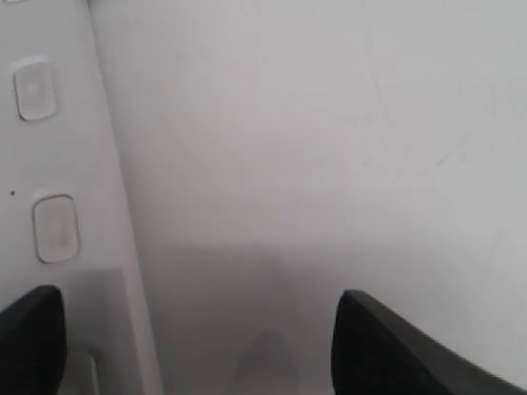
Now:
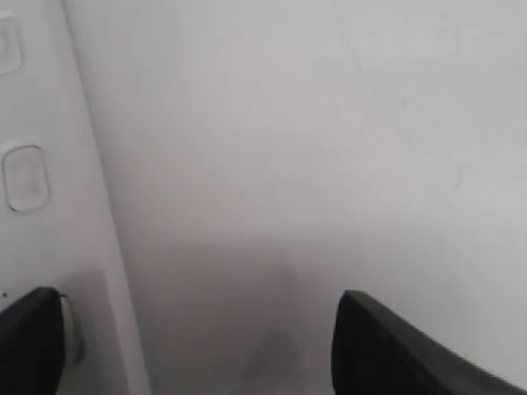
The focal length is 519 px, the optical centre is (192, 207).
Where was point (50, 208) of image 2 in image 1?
[79, 261]
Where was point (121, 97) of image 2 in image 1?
[152, 143]
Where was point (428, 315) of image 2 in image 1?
hidden
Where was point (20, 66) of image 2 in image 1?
[54, 112]
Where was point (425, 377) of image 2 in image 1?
on the gripper
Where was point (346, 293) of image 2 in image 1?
on the gripper
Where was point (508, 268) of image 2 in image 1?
out of view
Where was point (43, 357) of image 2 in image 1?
on the gripper
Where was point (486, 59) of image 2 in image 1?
out of view
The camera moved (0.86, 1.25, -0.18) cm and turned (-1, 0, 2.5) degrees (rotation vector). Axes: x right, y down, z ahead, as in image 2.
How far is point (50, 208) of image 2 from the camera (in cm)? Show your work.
In image 1: (79, 261)
Lens distortion: small
Corrected for the turn = (79, 261) rotated by (1, 0, -2.5) degrees = (81, 257)
Parallax in y = 257 - 208 = 49 px
Pixels from centre = 257 - 207 = 50 px
Depth = (focal length * move down - pixels from centre * move ahead) / parallax = (519 * 1.25 - 50 * (-0.18)) / 49 = (648.75 - (-9)) / 49 = 657.75 / 49 = 13.4 cm
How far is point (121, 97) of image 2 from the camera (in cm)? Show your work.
In image 1: (152, 143)
Lens distortion: small
Corrected for the turn = (152, 143) rotated by (1, 0, -2.5) degrees = (149, 136)
Parallax in y = 136 - 97 = 39 px
Pixels from centre = 136 - 207 = -71 px
Depth = (focal length * move down - pixels from centre * move ahead) / parallax = (519 * 1.25 - (-71) * (-0.18)) / 39 = (648.75 - 12.78) / 39 = 635.97 / 39 = 16.3 cm
